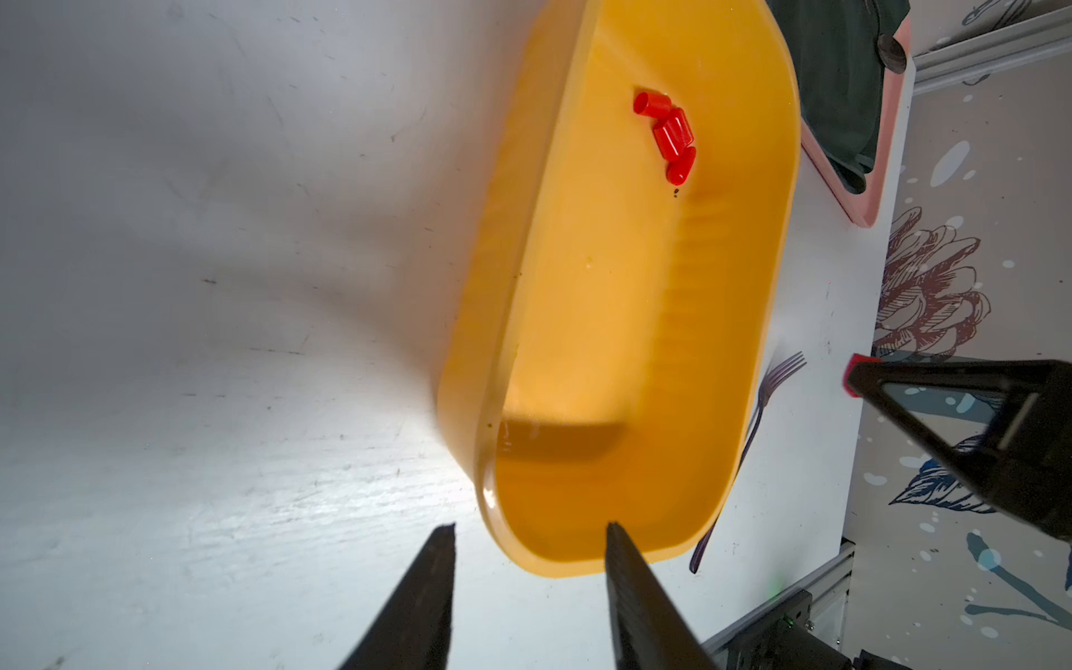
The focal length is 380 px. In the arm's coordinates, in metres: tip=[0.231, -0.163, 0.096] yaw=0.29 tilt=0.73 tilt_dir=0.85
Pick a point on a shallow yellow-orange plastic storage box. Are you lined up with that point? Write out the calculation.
Shallow yellow-orange plastic storage box: at (601, 375)
Spot straight below the gripper: (485, 501)
Offset right in the image ≈ 0.109 m
Offset up in the image ≈ 0.011 m
Image right, in the arm's axes = (cos(yaw), sin(yaw)) = (cos(0.29), sin(0.29)) = (0.958, 0.286)
Image up, in the arm's axes = (-sin(yaw), cos(yaw)) = (-0.286, 0.958)
Move = offset right × image right + offset up × image up = 0.109 × (0.958, 0.286) + 0.011 × (-0.286, 0.958) = (0.101, 0.042) m
New position = tip + move = (0.231, -0.163) + (0.101, 0.042) = (0.332, -0.121) m
Length of the move = √(0.101² + 0.042²) = 0.109 m
Lined up (within 0.02 m)? 0.109 ≥ 0.02, so no
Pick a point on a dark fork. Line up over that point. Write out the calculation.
Dark fork: at (783, 371)
Spot straight below the gripper: (485, 501)
Offset right in the image ≈ 0.373 m
Offset up in the image ≈ -0.020 m (measured parallel to the ground, though from here the point appears above the landing spot)
Image right, in the arm's axes = (cos(yaw), sin(yaw)) = (cos(0.29), sin(0.29)) = (0.958, 0.286)
Image up, in the arm's axes = (-sin(yaw), cos(yaw)) = (-0.286, 0.958)
Move = offset right × image right + offset up × image up = 0.373 × (0.958, 0.286) + (-0.020) × (-0.286, 0.958) = (0.363, 0.088) m
New position = tip + move = (0.231, -0.163) + (0.363, 0.088) = (0.594, -0.075) m
Length of the move = √(0.363² + 0.088²) = 0.374 m
Lined up before the move (within 0.02 m)? 0.374 ≥ 0.02, so no
